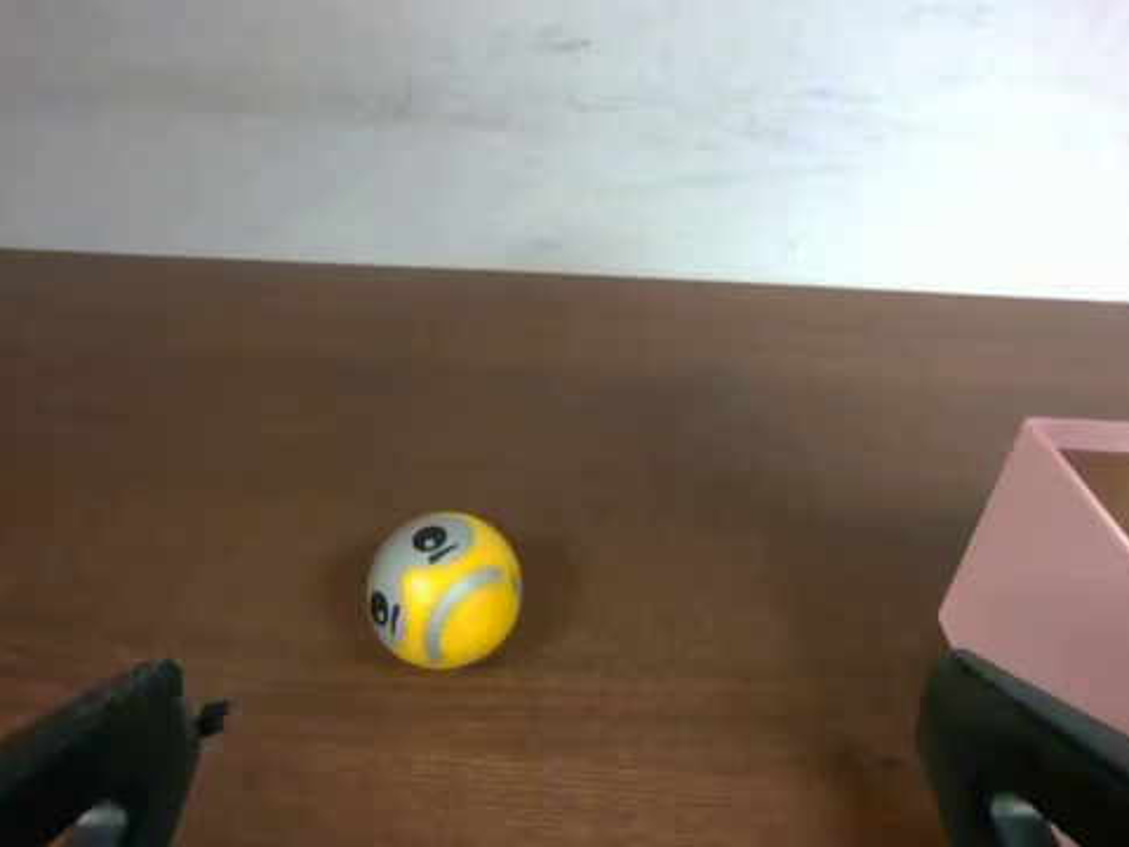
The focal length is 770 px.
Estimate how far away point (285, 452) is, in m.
0.411
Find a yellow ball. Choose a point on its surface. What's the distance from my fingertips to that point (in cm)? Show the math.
Where the fingertips would meet: at (558, 695), depth: about 9.5 cm
Yellow ball: at (445, 575), depth: about 27.4 cm
Ahead = object depth - fingertip depth = 27.4 - 9.5 = 17.9 cm
Right of the fingertips: about -4.2 cm
Down from the fingertips: about 2.0 cm
Straight-line distance = sqrt(ahead^2 + right^2 + down^2) = sqrt(17.9^2 + (-4.2)^2 + 2.0^2) = 18.5 cm
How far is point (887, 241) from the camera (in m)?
0.592
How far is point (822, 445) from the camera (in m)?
0.430
